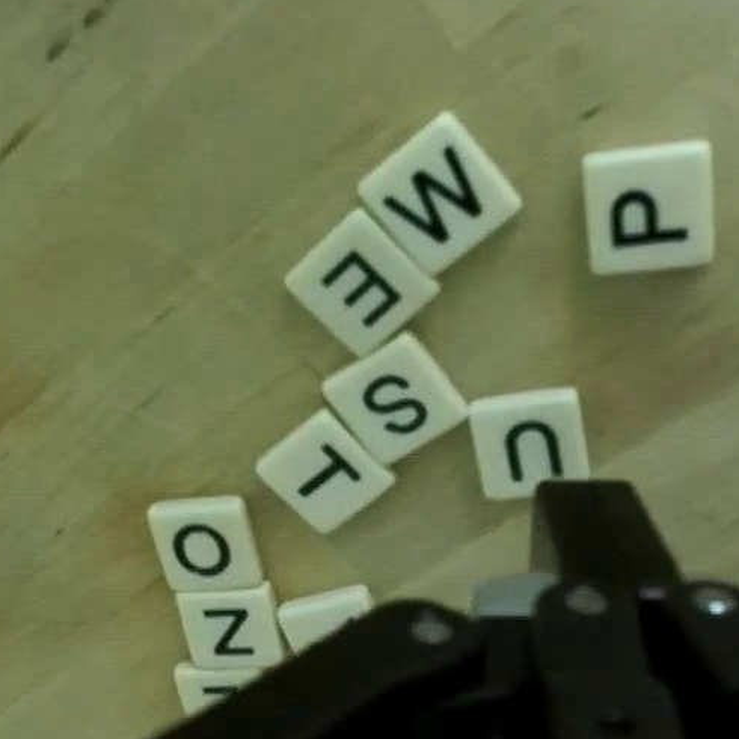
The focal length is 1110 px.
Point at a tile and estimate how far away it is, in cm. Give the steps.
Location: (441, 196)
Opposite edges: (391, 235), (487, 156)
Span in pixels = sqrt((487 - 391)^2 + (235 - 156)^2) = 124 px
True span: about 1.9 cm
Distance from the camera = focal length * true span / span in pixels = 1110 * 1.9 / 124 = 17.0 cm
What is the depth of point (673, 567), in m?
0.14
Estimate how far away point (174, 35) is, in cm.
16.7
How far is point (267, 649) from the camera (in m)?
0.22
